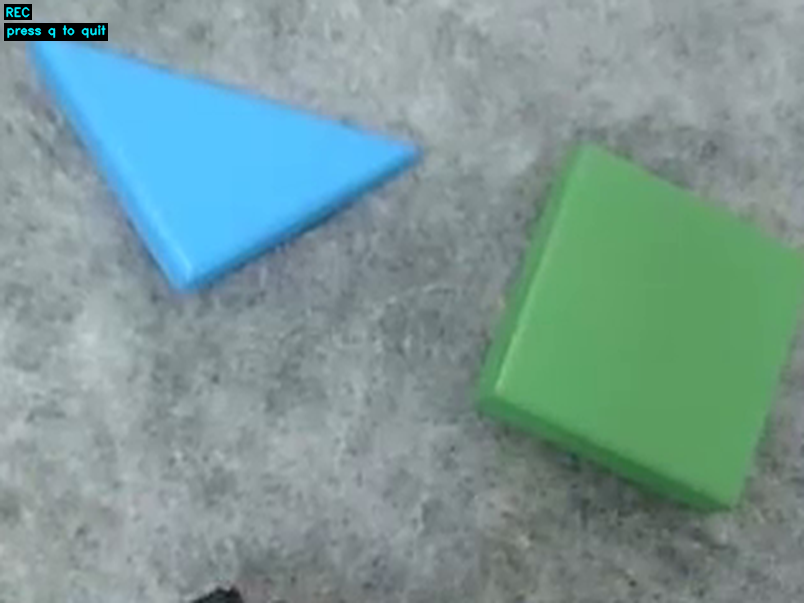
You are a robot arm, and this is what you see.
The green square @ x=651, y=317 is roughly 3.6 cm across.
